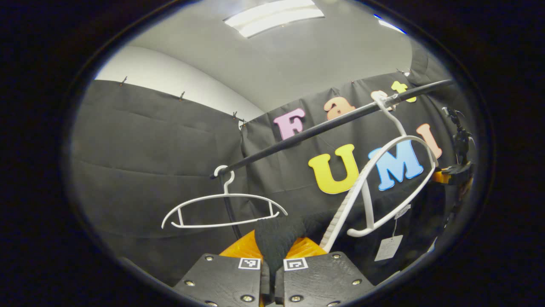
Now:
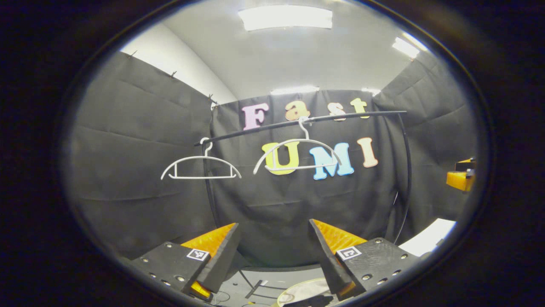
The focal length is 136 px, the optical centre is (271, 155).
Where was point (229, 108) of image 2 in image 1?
[259, 124]
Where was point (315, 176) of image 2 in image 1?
[380, 187]
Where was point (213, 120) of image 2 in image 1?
[244, 141]
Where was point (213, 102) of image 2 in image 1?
[239, 120]
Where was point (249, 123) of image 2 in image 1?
[286, 136]
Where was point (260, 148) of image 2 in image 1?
[307, 164]
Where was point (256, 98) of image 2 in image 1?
[287, 105]
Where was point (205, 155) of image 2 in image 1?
[223, 191]
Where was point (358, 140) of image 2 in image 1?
[417, 130]
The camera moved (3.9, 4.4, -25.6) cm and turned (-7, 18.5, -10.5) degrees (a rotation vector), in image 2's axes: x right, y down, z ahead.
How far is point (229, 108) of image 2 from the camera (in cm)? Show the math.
Same point in image 1: (259, 124)
Lens distortion: too large to triangulate
Depth ~ 138.2 cm
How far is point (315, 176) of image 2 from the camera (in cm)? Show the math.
Same point in image 1: (380, 187)
Lens distortion: too large to triangulate
Depth ~ 100.8 cm
